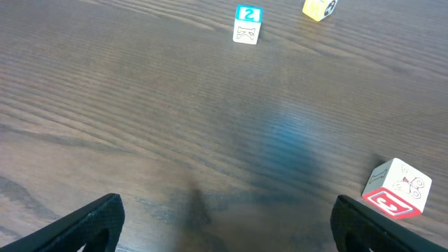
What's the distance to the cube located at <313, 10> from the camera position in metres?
0.304 m from the camera.
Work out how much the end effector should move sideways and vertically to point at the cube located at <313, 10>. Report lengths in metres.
0.117 m right and 0.078 m up in the gripper's frame.
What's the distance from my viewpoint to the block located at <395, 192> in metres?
The depth is 0.162 m.
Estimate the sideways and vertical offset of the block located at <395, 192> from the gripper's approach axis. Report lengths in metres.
To center the block located at <395, 192> on the tool axis, the gripper moves 0.123 m right and 0.042 m down.
